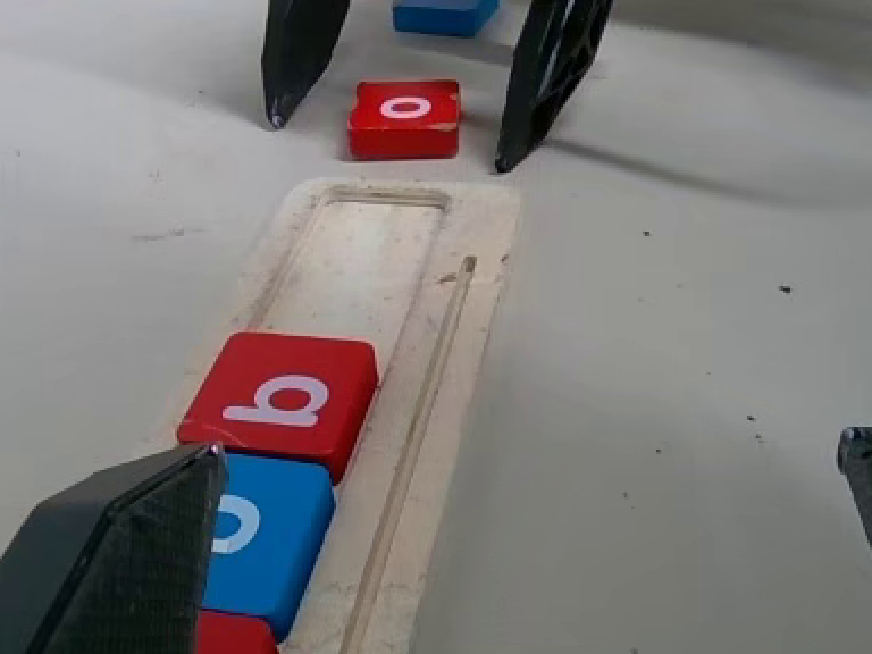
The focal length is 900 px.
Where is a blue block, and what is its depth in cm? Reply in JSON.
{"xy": [446, 5], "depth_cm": 30.6}
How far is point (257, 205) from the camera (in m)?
0.238
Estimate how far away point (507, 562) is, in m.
0.151
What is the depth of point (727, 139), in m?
0.252
